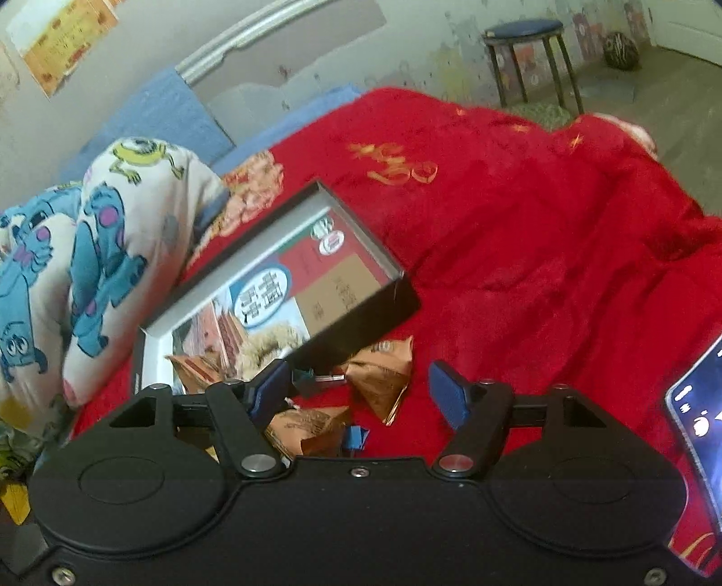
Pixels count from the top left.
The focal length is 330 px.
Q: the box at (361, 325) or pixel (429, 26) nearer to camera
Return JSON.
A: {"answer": "box at (361, 325)"}
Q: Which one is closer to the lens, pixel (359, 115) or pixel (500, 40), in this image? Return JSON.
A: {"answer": "pixel (359, 115)"}
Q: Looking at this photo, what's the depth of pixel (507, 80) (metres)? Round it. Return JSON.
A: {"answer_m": 1.13}
